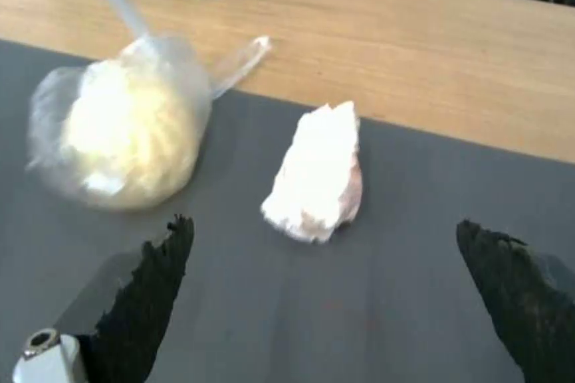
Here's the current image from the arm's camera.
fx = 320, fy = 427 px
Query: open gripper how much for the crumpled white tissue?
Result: 0.054 m
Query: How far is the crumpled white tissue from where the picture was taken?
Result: 0.208 m
